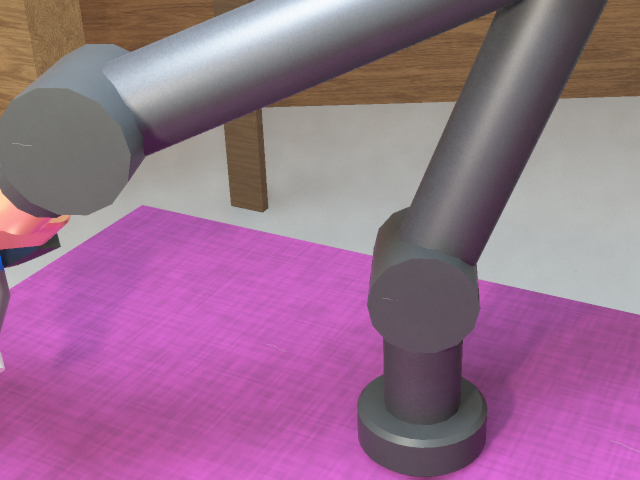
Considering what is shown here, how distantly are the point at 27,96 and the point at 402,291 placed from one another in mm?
274

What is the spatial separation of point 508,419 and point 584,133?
2.96 metres

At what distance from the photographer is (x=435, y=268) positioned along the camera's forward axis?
2.064 feet

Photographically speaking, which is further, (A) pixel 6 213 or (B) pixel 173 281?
(B) pixel 173 281

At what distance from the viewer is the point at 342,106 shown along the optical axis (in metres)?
3.91

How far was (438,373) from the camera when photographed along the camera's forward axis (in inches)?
27.01

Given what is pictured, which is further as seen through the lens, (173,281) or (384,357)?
(173,281)

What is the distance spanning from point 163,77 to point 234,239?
1.771 ft

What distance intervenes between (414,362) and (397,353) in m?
0.01

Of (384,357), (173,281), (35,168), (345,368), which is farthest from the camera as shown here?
(173,281)

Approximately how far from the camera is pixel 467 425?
0.70 metres

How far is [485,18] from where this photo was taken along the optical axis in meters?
3.75

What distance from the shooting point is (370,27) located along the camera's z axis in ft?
1.74

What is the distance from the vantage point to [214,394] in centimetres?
80.6

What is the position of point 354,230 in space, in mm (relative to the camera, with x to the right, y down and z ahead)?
(106, -29, 2915)

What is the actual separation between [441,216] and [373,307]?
78mm

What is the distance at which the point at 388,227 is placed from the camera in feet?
2.27

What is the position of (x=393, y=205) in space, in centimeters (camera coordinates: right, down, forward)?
(23.7, -11.1, 306.2)

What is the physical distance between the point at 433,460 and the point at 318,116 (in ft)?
10.48

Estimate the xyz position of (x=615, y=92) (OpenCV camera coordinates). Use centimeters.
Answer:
(120.7, -60.3, 388.5)

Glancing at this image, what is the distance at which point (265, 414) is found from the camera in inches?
30.70

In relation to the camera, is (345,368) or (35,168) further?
(345,368)

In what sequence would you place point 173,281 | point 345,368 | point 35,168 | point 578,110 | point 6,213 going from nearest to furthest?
point 35,168, point 6,213, point 345,368, point 173,281, point 578,110
